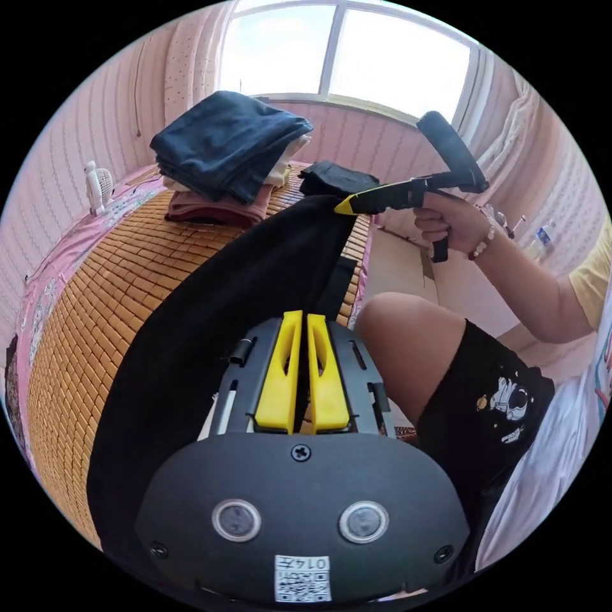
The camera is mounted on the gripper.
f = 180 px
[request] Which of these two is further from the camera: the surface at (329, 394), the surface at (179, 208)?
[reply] It would be the surface at (179, 208).
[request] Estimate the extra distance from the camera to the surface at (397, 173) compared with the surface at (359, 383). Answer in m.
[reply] Around 0.841 metres, I think.
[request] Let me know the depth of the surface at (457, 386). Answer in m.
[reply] It's roughly 0.139 metres from the lens.
